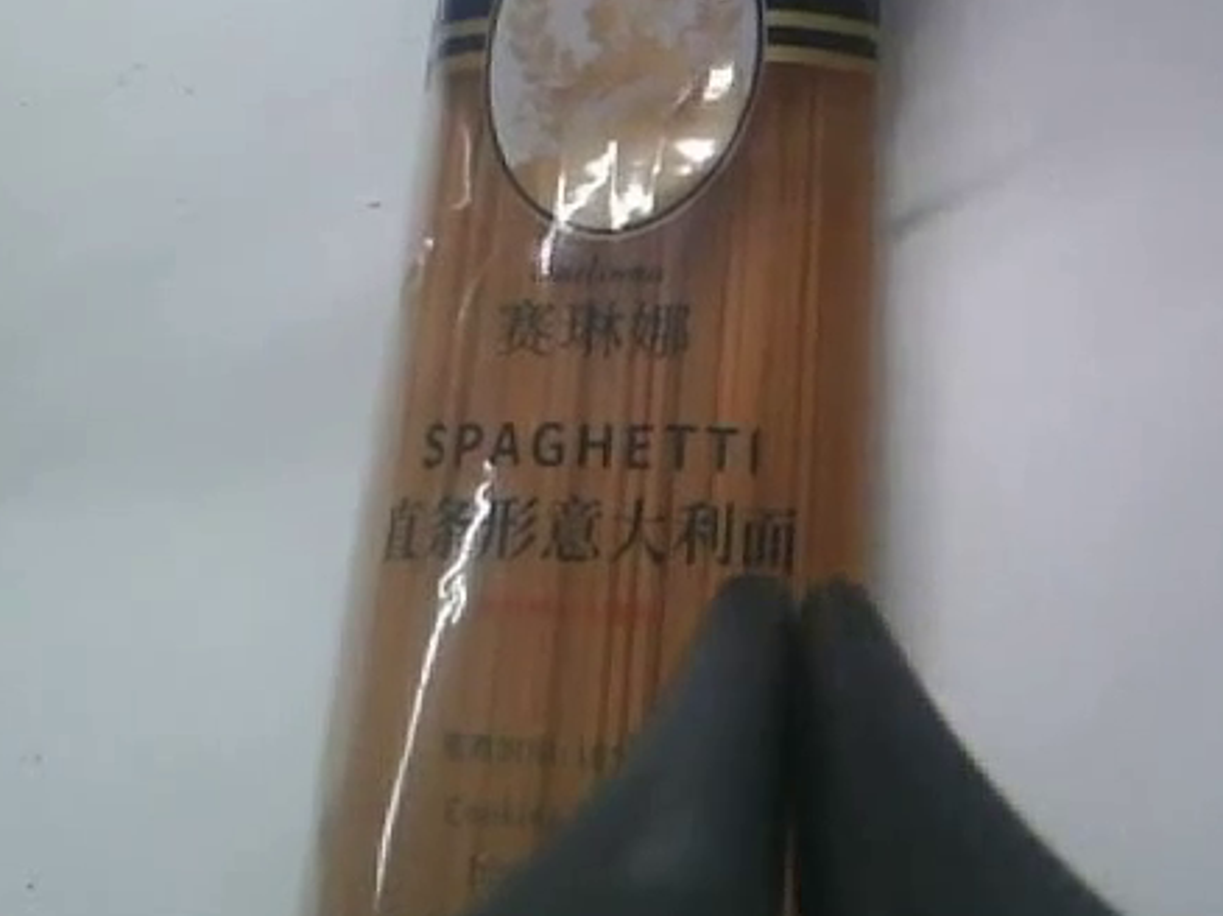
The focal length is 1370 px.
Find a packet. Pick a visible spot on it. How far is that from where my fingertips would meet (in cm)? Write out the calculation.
Where the fingertips would meet: at (791, 683), depth ≈ 12.0 cm
Packet: at (638, 409), depth ≈ 22.9 cm
Forward = object depth − fingertip depth = 22.9 − 12.0 = 10.9 cm
Right of the fingertips ≈ -2.6 cm
Down from the fingertips ≈ -1.7 cm
Distance = √(forward² + right² + down²) = √(10.9² + (-2.6)² + (-1.7)²) = 11.3 cm
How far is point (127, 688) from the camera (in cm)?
25.8
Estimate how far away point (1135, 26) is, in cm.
26.6
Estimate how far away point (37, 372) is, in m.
0.282
